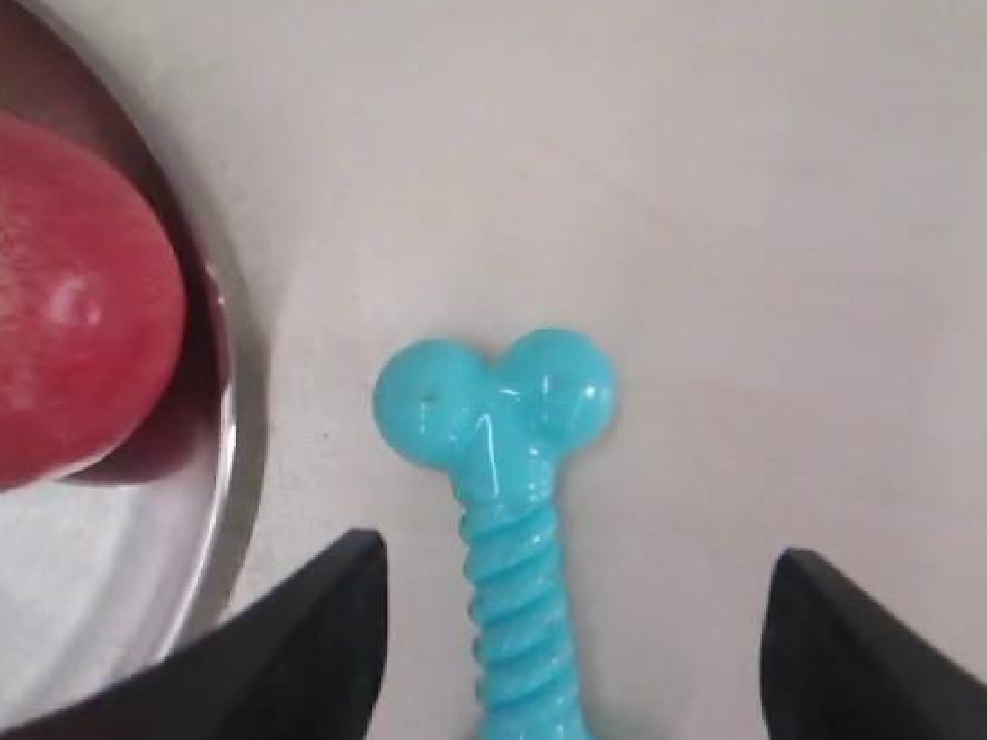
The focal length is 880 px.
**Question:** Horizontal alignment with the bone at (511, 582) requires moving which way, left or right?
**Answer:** left

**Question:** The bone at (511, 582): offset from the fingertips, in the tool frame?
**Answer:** 1.2 cm to the left, then 4.5 cm down, then 8.1 cm forward

